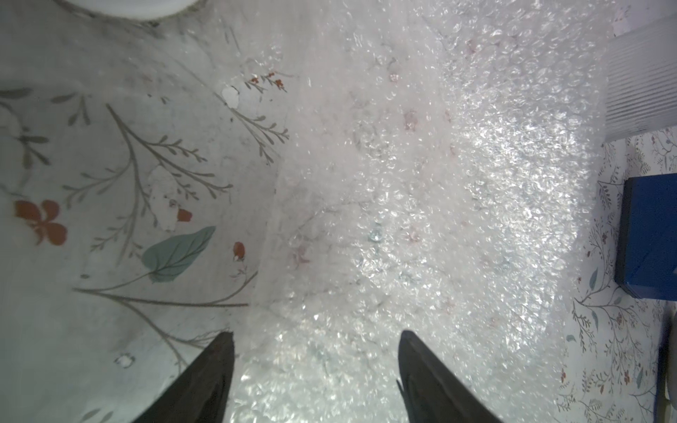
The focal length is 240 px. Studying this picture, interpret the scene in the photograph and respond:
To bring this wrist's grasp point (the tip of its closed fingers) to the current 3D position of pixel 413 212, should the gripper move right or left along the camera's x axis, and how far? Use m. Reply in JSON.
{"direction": "right", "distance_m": 0.061}

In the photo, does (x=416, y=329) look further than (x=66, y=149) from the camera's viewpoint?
Yes

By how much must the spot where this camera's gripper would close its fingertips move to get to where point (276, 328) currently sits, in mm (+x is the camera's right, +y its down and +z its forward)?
(-25, 7, 28)

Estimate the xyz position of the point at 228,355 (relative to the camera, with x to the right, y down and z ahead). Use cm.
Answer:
(-3.6, 5.1, 8.8)

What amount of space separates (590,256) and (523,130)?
15.5 cm

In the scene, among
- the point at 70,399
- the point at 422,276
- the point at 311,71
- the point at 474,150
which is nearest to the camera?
the point at 70,399

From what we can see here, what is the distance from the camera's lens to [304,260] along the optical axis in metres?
0.13

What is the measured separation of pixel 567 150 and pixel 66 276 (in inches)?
15.38

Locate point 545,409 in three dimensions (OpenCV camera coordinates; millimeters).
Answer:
(196, 165, 208)

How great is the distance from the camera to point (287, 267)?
0.13 metres

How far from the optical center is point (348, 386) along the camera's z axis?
13.7 cm

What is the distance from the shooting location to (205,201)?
4.48 inches

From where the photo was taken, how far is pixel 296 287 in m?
0.13

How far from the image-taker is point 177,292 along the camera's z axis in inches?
4.22

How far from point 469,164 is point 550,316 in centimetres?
16.1

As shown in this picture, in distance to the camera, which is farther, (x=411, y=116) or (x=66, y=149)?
(x=411, y=116)

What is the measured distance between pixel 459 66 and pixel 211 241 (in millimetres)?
216

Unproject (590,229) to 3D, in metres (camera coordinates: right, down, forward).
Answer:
(0.285, 0.020, 0.252)

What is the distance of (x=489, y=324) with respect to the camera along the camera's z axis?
0.610 feet

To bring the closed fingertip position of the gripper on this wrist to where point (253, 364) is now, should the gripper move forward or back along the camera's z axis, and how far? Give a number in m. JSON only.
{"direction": "forward", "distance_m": 0.022}

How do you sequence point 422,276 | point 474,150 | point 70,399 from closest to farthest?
point 70,399, point 422,276, point 474,150

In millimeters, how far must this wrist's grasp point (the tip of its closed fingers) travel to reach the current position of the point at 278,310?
38

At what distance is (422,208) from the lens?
0.17 m

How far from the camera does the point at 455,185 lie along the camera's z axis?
7.10 inches

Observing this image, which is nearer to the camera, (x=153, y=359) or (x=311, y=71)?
(x=153, y=359)

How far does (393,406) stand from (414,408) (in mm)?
83
